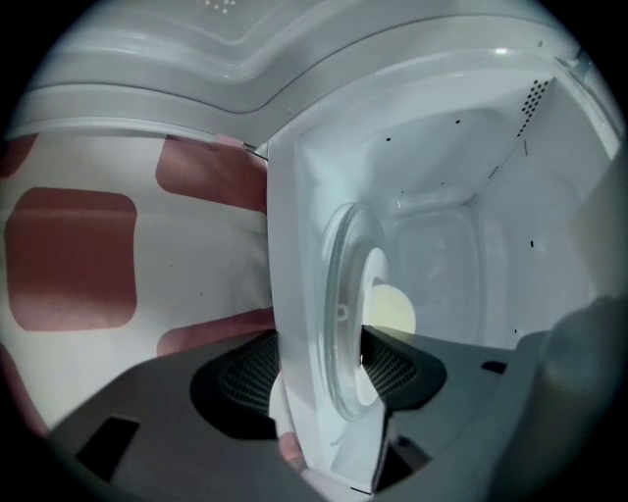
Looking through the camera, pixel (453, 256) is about 20.9cm away.
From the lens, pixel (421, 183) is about 17.8cm away.
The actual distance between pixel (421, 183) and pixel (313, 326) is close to 23.6cm.
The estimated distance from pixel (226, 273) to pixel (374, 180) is 18.1cm.
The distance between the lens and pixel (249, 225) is 10.4cm.
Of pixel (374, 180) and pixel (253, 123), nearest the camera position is pixel (253, 123).
